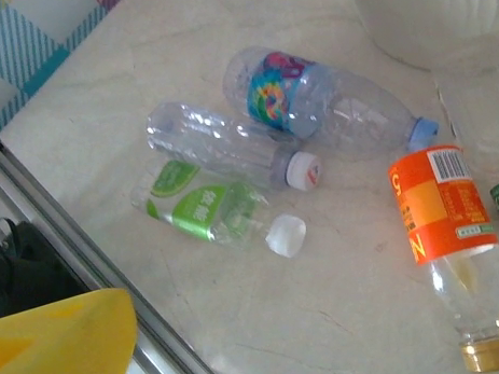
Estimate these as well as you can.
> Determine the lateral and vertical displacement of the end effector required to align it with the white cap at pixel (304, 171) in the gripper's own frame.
7mm left, then 101mm down
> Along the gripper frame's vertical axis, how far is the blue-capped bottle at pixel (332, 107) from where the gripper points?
54mm down
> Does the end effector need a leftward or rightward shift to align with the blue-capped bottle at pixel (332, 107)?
Right
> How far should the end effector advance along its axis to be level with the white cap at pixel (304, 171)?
Approx. 243mm
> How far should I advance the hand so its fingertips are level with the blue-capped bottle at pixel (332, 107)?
Approx. 270mm
